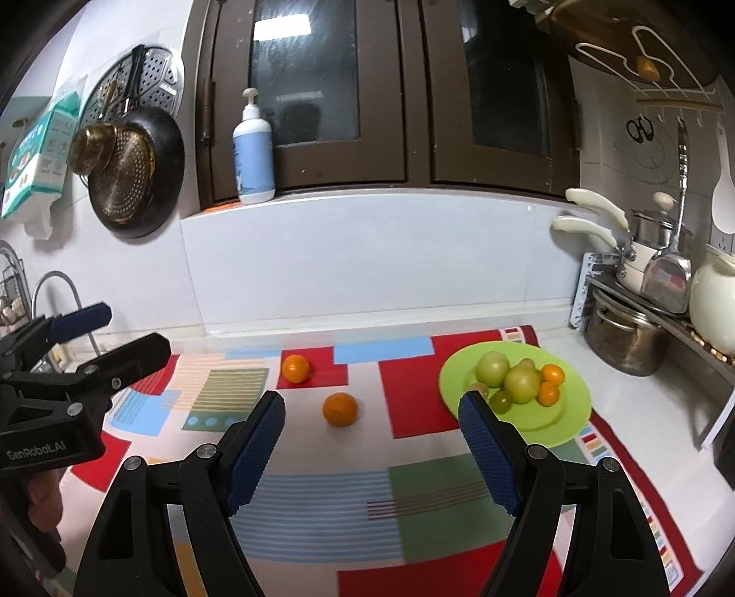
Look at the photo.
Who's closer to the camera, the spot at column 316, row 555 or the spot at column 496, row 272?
The spot at column 316, row 555
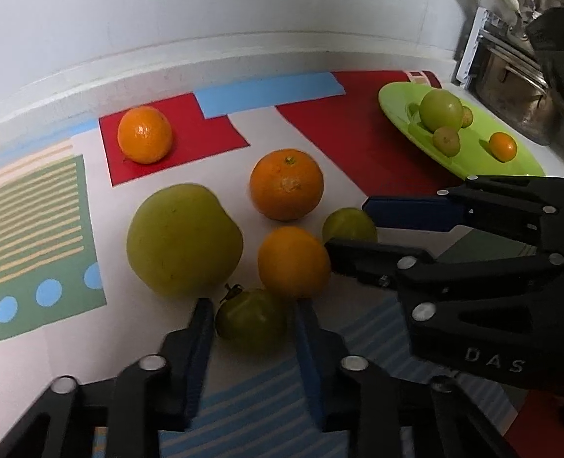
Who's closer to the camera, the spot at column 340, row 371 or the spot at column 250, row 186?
The spot at column 340, row 371
